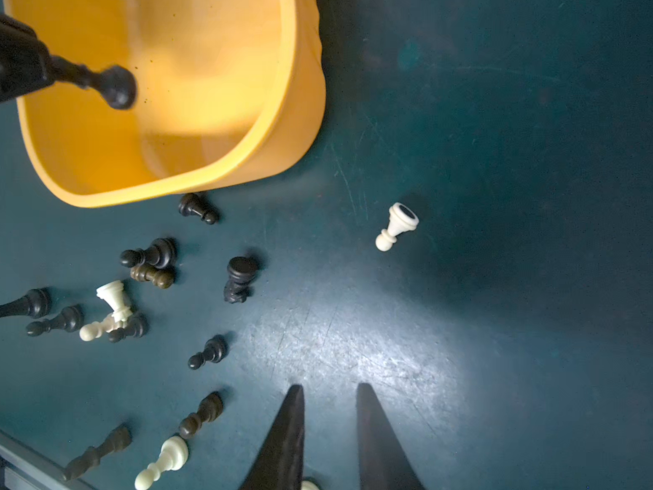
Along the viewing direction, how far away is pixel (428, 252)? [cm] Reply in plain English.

Relative to the camera, pixel (428, 252) sits at a depth of 15.3 cm.

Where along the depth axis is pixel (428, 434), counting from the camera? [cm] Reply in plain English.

The camera sees pixel (428, 434) at a depth of 16.0 cm.

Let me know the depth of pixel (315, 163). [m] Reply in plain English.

Pixel (315, 163) sits 0.169 m from the camera.

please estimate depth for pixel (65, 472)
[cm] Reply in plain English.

From the lens, pixel (65, 472) is about 20.4 cm away.

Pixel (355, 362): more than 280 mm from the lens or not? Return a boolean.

False

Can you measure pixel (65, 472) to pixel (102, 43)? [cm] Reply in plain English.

Between pixel (65, 472) and pixel (102, 43), the distance is 28.2 cm.

